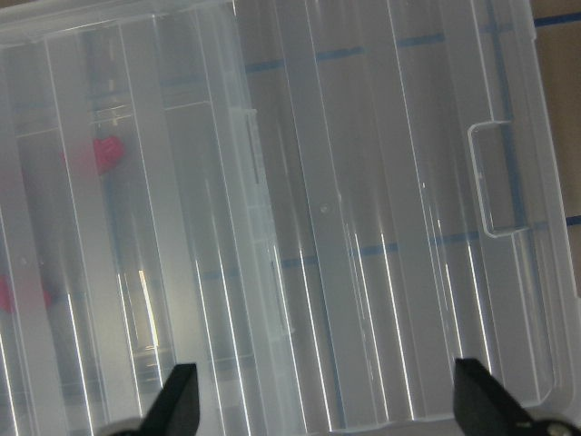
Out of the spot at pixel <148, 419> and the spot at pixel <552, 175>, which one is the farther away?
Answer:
The spot at pixel <552, 175>
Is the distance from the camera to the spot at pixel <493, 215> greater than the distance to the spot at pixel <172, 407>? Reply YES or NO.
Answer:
YES
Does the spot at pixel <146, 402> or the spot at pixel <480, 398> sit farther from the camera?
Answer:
The spot at pixel <146, 402>
